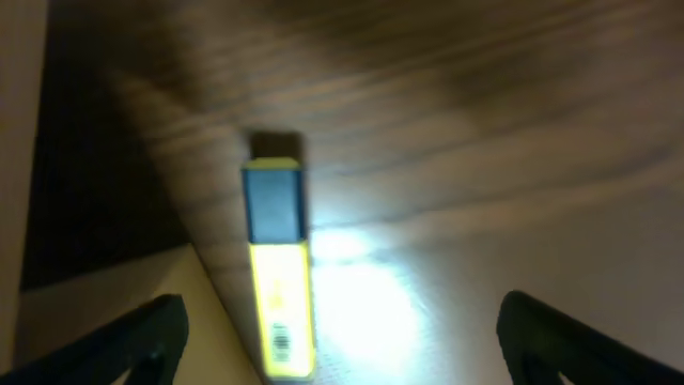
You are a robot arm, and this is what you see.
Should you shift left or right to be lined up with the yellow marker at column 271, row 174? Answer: That's left.
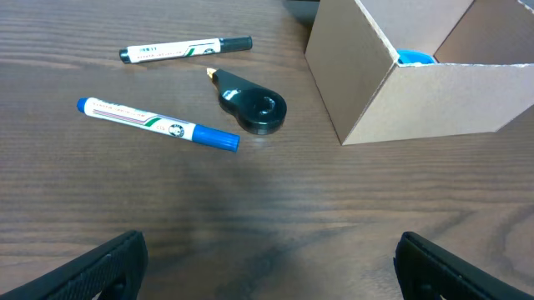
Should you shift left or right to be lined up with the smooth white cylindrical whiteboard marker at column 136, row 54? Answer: That's left.
